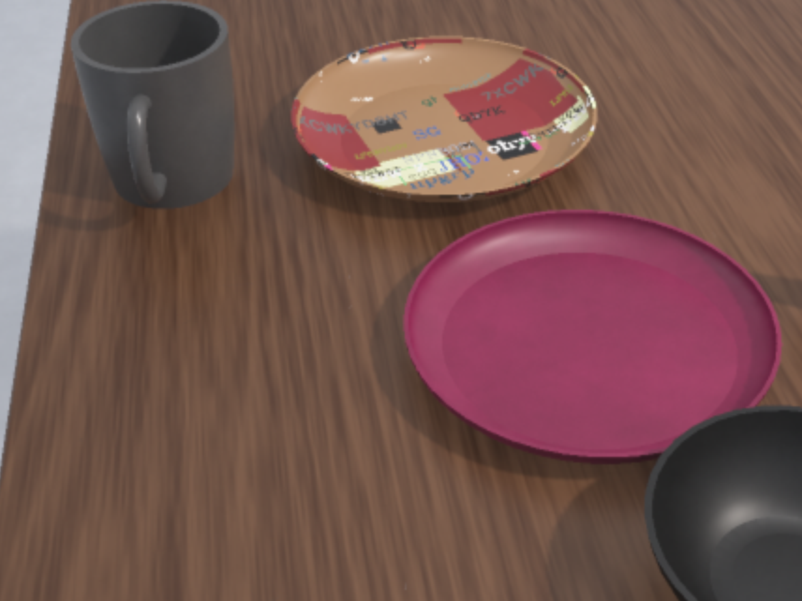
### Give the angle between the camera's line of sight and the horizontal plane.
40°.

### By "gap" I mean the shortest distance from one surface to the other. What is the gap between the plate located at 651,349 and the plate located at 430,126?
0.9 inches.

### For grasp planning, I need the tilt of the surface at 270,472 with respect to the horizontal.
0°.

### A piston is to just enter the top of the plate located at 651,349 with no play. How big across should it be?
7.1 inches.

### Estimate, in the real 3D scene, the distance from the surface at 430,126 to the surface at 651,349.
9.4 inches.

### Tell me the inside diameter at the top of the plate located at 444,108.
7.2 inches.

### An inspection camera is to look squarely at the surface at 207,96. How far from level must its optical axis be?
2°.

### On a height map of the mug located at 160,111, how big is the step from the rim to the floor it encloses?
3.4 inches.

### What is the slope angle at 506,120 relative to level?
0°.

